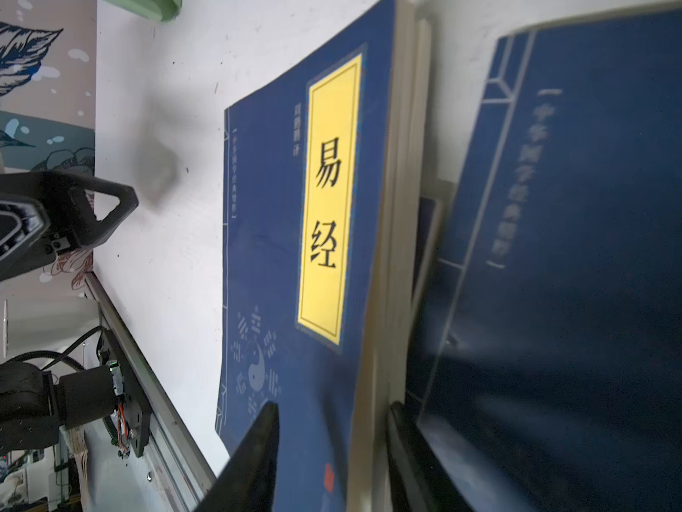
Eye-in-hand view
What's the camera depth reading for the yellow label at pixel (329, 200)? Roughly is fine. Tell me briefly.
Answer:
11 centimeters, roughly.
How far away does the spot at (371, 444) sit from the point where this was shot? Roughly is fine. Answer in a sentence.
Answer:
That's 9 centimeters.
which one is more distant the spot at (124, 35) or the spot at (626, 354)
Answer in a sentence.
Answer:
The spot at (124, 35) is the farther one.
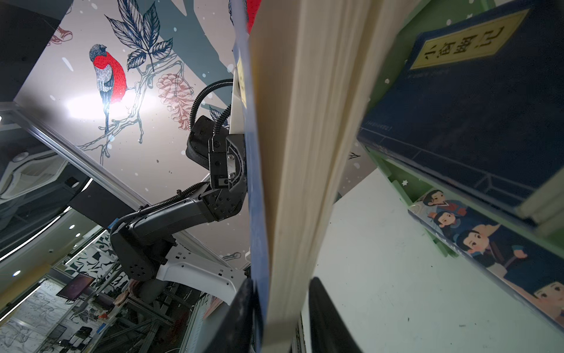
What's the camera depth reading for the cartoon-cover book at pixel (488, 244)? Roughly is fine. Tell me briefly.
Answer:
21 centimeters, roughly.
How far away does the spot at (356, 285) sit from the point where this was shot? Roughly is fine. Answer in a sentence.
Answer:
That's 45 centimeters.
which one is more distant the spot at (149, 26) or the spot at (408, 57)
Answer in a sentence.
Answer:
The spot at (149, 26) is the farther one.
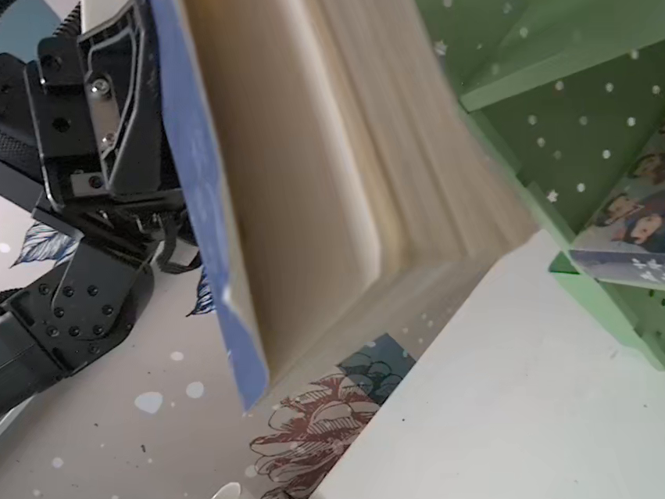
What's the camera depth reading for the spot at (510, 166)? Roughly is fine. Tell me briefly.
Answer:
34 centimeters, roughly.
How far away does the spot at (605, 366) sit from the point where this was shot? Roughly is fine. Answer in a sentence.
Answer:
That's 46 centimeters.
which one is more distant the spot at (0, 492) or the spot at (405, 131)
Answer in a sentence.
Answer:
The spot at (0, 492) is the farther one.
